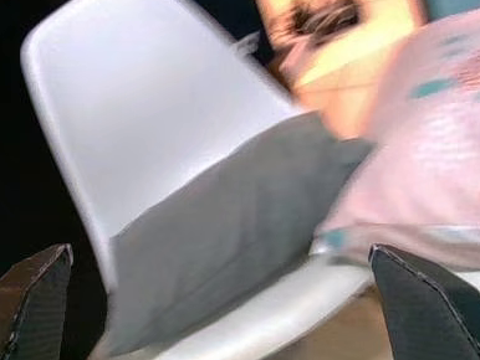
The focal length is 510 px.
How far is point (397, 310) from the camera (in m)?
0.103
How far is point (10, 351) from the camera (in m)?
0.076
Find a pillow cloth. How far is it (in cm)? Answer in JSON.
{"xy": [238, 226], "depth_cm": 62.4}
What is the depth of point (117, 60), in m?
0.871
